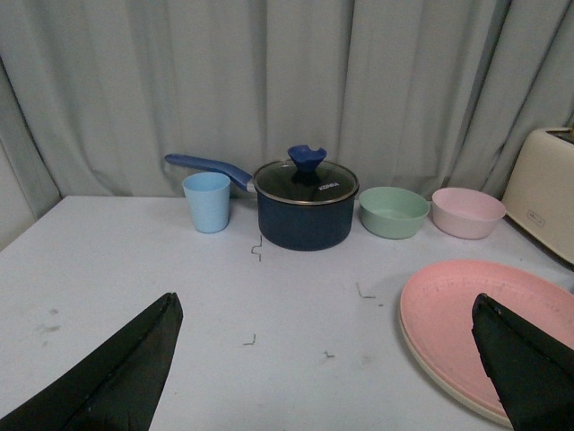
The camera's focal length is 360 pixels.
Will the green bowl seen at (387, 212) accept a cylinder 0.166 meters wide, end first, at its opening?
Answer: Nope
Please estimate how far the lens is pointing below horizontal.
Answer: 30 degrees
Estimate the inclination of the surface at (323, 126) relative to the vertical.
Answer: 7 degrees
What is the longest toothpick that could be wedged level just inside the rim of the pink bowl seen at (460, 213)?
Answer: 0.114 meters
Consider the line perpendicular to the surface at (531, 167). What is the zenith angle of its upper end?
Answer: 88 degrees
